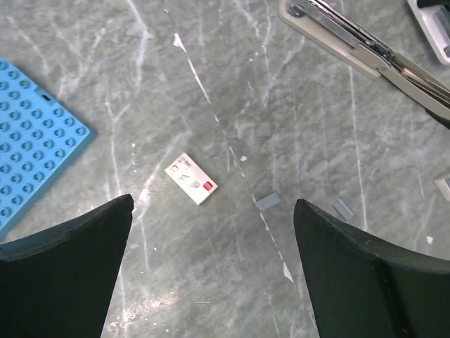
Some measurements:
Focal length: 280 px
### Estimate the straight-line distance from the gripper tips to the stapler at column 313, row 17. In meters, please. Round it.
0.30 m

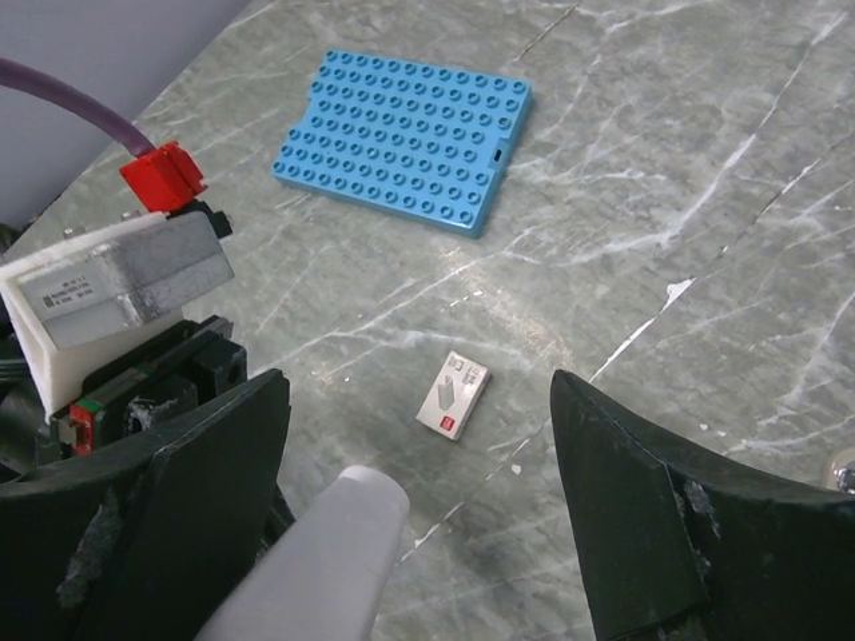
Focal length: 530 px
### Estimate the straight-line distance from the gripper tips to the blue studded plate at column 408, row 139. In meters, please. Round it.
0.31 m

